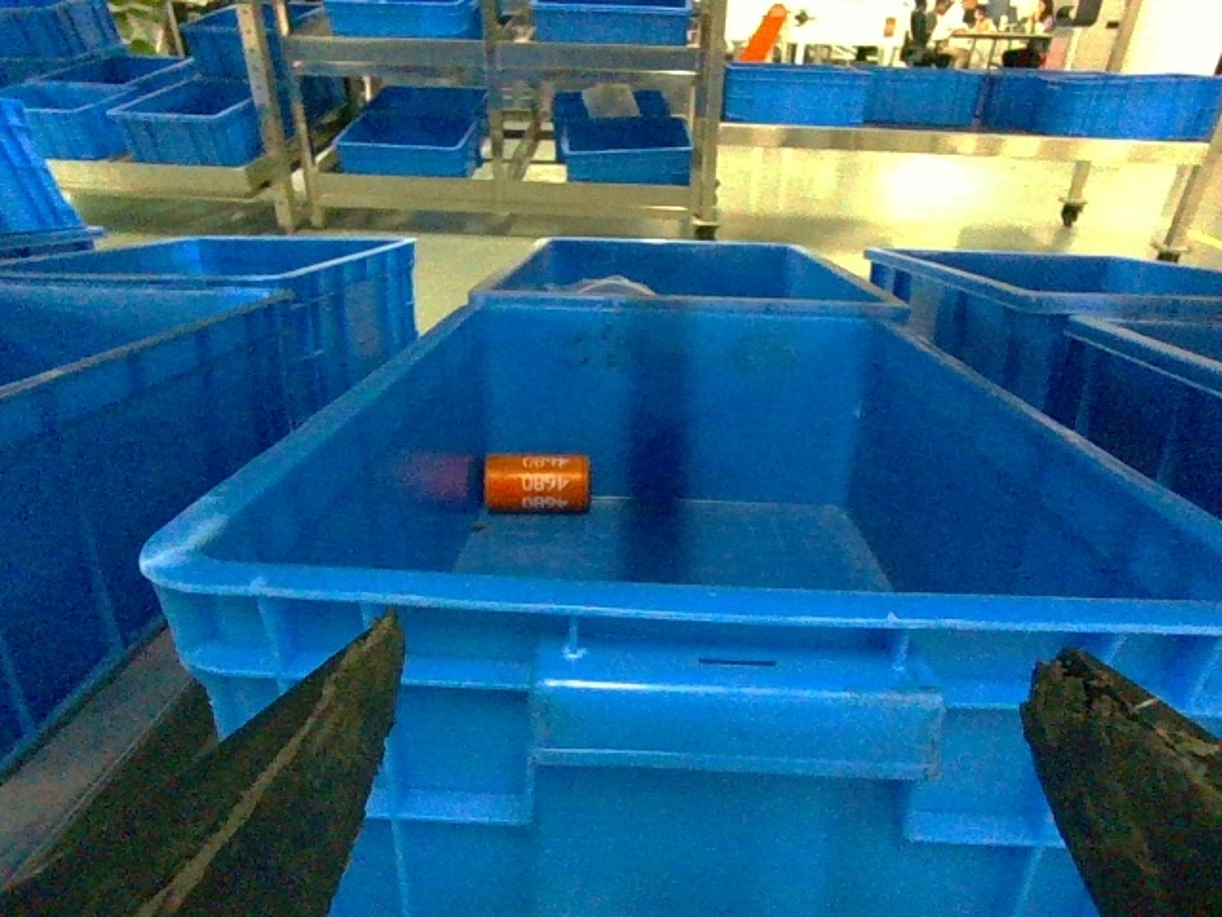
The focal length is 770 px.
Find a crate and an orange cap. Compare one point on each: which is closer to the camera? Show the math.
Crate: at (669, 608), depth ≈ 18.4 cm
Orange cap: at (535, 482), depth ≈ 58.4 cm
Comparison: 18.4 < 58.4
Closer to the camera: crate
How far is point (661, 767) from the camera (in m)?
0.21
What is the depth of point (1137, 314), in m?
0.60
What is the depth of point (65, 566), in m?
0.38
